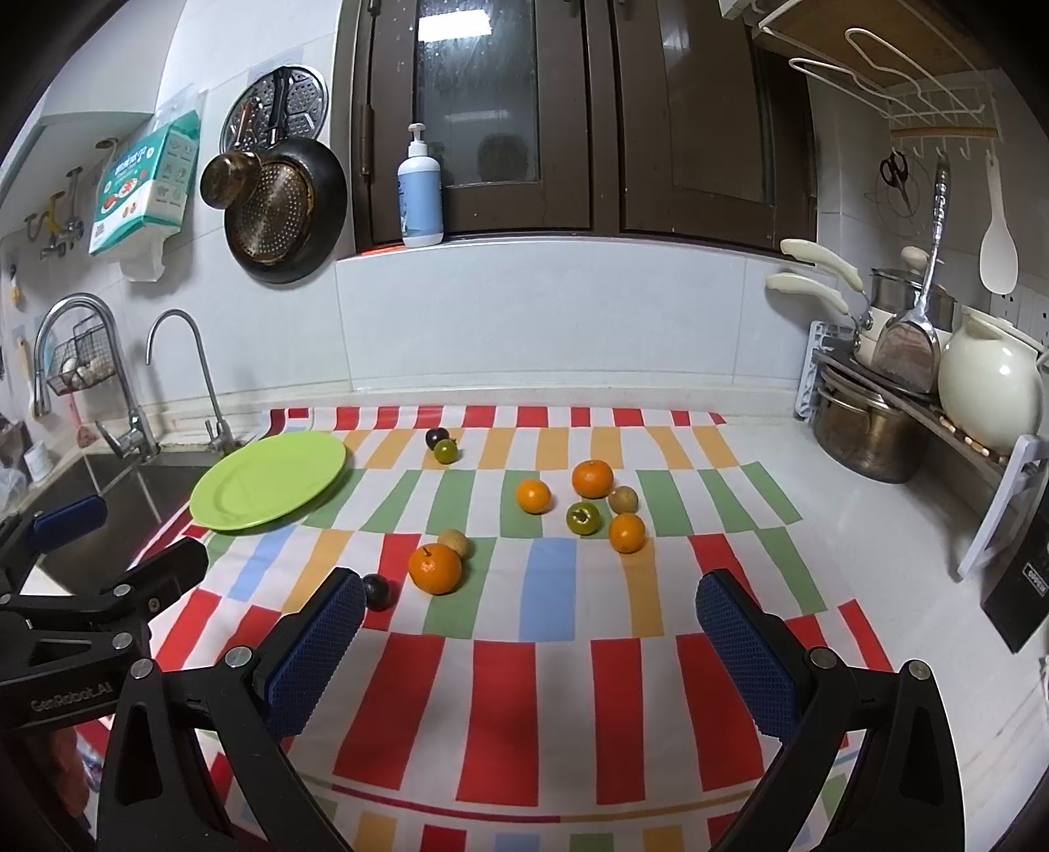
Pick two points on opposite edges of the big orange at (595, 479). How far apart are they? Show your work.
Physical size ≈ 4.1 cm
Endpoints: (572, 479), (613, 479)
Size in pixels = 613 - 572 = 41 px
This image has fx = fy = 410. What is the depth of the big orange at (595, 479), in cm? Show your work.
Depth = focal length * physical size / size in pixels = 410 * 4.1 / 41 = 41.0 cm
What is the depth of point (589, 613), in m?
0.277
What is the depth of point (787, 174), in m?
0.450
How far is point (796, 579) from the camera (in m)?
0.281
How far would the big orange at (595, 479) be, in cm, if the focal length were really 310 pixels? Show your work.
Depth = focal length * physical size / size in pixels = 310 * 4.1 / 41 = 31.0 cm
